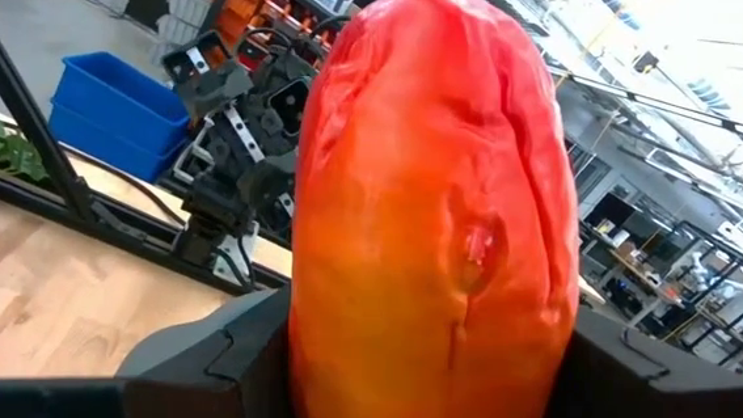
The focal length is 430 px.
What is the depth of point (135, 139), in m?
1.96
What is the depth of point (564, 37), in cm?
475.8
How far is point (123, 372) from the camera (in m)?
0.17
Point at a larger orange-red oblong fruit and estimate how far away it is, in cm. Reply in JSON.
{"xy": [435, 243], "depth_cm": 6.4}
